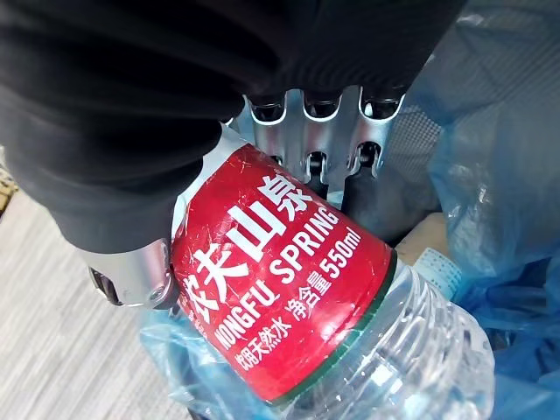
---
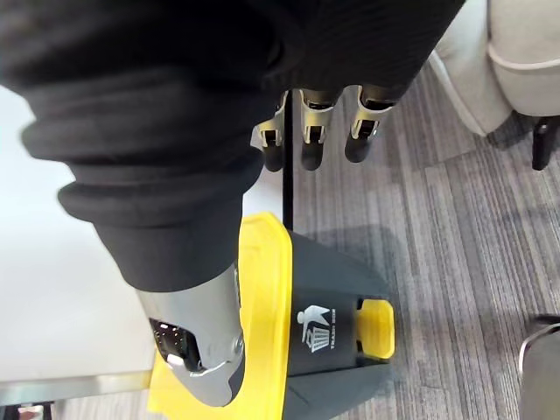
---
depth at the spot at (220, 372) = 74 mm
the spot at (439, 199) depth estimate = 600 mm
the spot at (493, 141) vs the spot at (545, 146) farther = the spot at (493, 141)
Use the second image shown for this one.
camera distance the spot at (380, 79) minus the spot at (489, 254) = -438 mm
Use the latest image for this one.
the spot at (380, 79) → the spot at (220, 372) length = 92 mm
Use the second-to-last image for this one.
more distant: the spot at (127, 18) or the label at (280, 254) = the label at (280, 254)
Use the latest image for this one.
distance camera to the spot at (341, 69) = 65 mm
